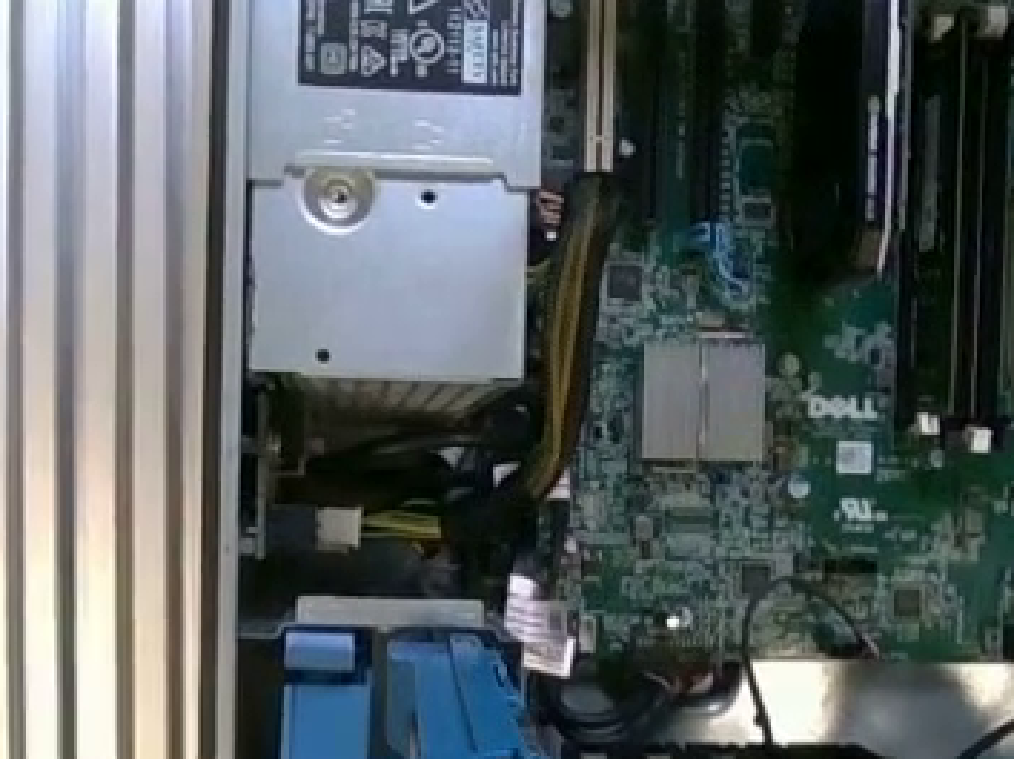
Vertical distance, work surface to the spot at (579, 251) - 109 millimeters
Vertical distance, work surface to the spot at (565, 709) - 33 millimeters
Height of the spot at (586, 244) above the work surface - 109 millimeters
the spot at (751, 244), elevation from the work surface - 26 millimeters
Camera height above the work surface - 429 millimeters
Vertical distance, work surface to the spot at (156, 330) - 0 millimeters
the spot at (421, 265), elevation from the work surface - 173 millimeters
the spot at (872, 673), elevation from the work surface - 17 millimeters
